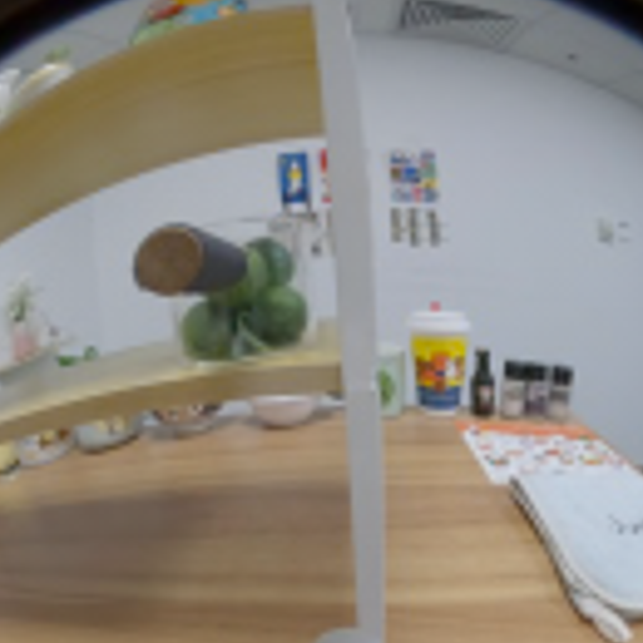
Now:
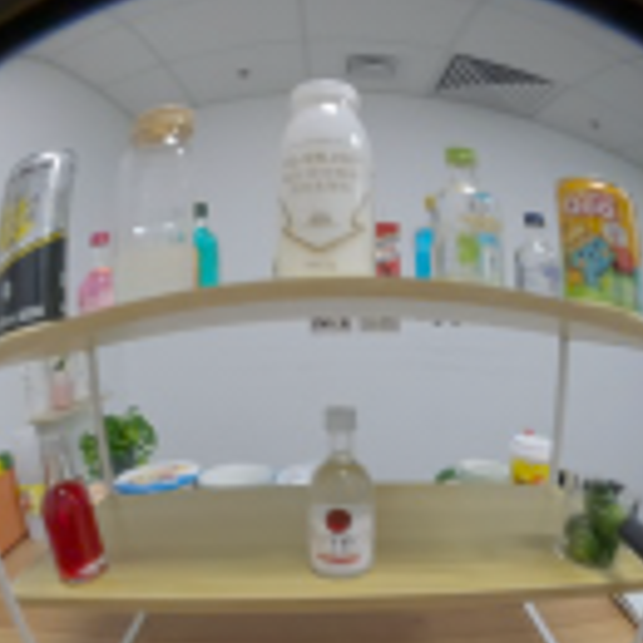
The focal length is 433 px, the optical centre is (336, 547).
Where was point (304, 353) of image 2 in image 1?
hidden
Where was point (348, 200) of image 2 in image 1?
out of view
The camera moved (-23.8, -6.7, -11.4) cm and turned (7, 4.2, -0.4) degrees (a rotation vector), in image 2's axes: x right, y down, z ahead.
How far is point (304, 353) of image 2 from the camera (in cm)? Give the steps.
Match in image 1: hidden, so can't triangulate
Depth by eye ~ 186.9 cm
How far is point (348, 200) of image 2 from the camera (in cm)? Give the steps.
Match in image 1: out of view, so can't triangulate
Depth by eye ~ 16.3 cm
